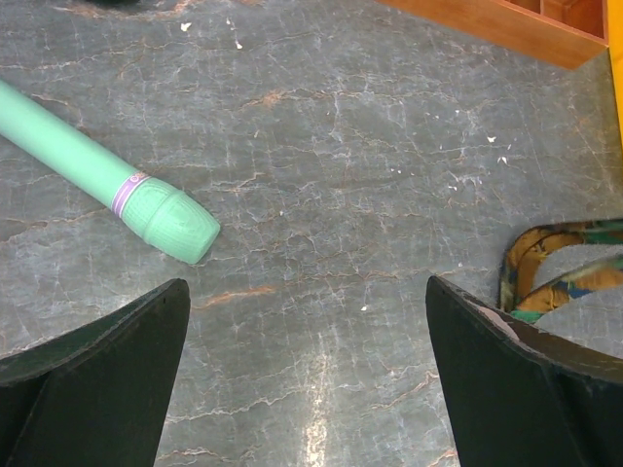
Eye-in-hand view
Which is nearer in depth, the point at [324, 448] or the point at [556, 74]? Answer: the point at [324, 448]
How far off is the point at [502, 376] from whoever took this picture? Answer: 3.5 inches
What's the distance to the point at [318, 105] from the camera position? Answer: 15.1 inches
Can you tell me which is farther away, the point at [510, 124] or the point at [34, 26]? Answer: the point at [510, 124]
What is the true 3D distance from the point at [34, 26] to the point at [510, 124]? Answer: 17.6 inches
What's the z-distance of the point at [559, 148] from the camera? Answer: 18.0 inches
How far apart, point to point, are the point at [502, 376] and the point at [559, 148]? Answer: 17.8 inches
